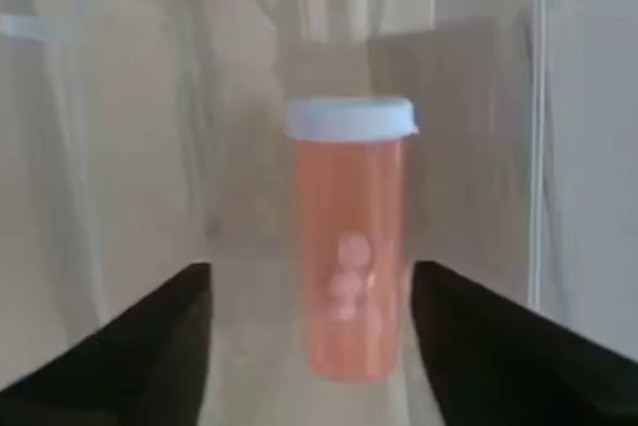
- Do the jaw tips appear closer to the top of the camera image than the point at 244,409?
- yes
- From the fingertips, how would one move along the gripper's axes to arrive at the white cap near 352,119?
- right: 0.8 cm, up: 2.8 cm and forward: 2.0 cm
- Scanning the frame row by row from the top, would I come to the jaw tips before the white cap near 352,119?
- no
